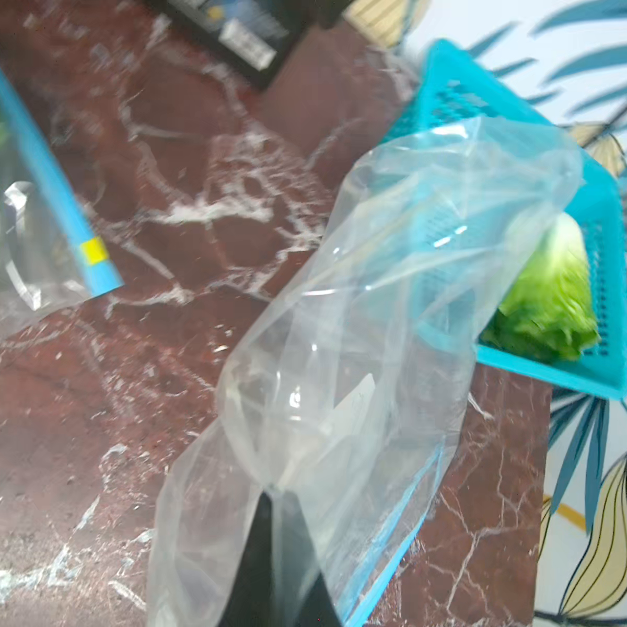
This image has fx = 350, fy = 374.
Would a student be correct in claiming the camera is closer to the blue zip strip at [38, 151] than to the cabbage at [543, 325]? yes
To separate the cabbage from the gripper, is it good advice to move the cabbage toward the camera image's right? yes
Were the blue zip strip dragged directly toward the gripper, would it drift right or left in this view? right
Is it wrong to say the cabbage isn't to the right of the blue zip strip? yes
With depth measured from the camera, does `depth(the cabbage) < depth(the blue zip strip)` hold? no
